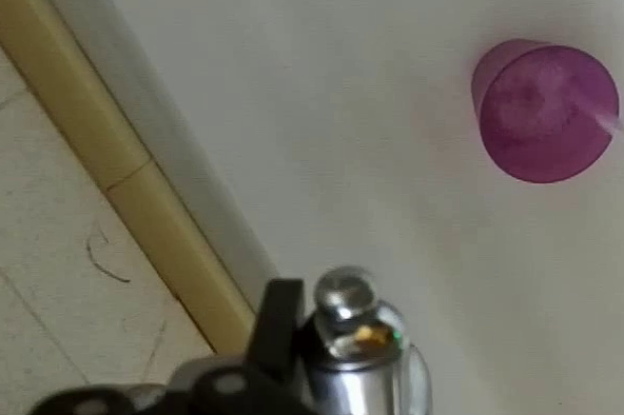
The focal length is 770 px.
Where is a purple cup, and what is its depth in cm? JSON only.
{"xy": [544, 83], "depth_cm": 41.3}
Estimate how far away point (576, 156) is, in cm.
43.0
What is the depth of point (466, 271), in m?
0.545
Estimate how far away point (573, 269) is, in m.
0.549
